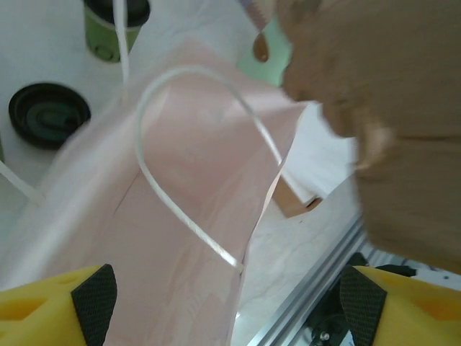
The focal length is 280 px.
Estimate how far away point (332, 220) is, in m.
0.581
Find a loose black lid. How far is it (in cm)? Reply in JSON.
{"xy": [48, 114], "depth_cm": 37.0}
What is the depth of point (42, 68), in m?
0.404
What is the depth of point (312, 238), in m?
0.539
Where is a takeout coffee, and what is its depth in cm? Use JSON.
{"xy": [114, 32], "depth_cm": 37.9}
